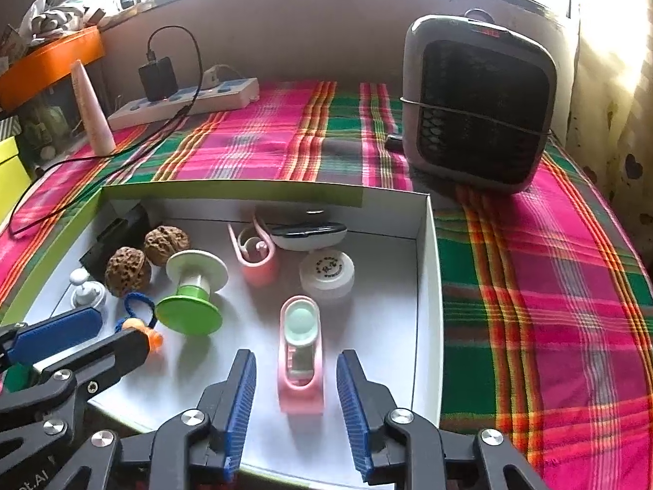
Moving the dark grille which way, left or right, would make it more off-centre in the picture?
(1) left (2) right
2
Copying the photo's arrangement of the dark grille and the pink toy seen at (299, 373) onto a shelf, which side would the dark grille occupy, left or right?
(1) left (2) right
2
